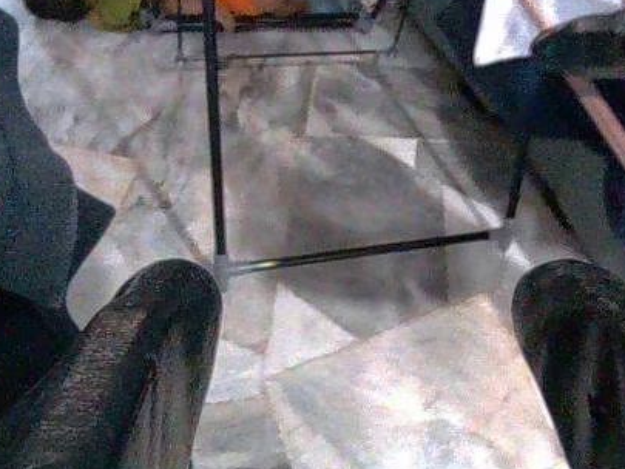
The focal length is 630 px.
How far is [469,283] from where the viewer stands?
42.36 inches

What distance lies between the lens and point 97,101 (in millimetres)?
1228

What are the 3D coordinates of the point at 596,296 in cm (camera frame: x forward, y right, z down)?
(8.1, 3.7, 0.8)

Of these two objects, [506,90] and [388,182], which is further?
[388,182]

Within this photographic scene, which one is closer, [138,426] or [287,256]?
[138,426]

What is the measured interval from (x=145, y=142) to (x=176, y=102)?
137mm

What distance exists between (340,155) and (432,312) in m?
0.39

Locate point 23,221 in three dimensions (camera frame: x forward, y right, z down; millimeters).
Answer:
(129, -58, -3)

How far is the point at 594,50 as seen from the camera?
337mm

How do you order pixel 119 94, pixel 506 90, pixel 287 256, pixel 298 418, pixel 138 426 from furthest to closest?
pixel 119 94
pixel 287 256
pixel 298 418
pixel 506 90
pixel 138 426

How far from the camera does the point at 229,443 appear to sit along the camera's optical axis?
0.81 m

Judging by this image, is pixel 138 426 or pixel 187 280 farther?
pixel 187 280

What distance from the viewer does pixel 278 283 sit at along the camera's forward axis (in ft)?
3.29

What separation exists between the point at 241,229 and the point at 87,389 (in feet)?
3.31

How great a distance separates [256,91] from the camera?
1.34 metres

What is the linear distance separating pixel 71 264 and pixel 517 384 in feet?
2.98

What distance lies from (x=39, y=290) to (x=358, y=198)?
1.05 metres

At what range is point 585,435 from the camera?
0.08m

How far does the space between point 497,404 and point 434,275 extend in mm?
247

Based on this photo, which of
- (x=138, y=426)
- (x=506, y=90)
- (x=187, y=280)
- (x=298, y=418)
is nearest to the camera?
(x=138, y=426)

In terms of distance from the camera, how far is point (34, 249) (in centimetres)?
12.9

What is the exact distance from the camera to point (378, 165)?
4.096 ft

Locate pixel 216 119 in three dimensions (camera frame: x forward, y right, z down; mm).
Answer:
(867, -129, -156)
